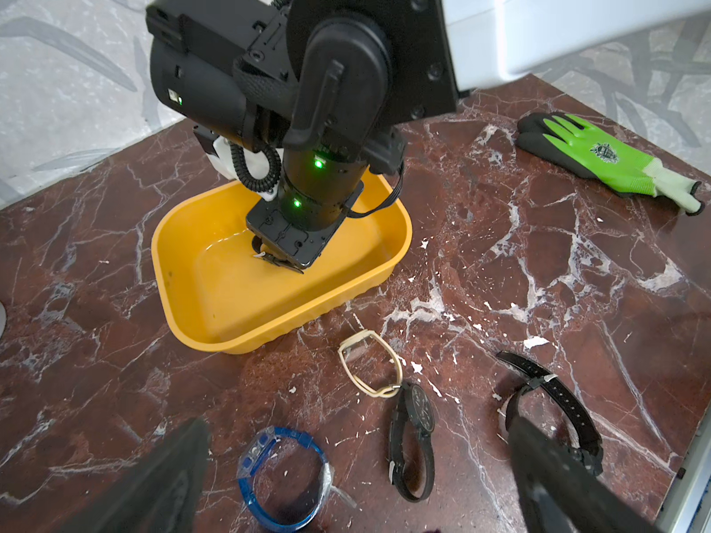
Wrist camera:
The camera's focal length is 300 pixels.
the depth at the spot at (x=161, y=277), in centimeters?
27.9cm

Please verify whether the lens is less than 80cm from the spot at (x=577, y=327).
Yes

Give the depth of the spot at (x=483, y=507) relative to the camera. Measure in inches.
10.2in

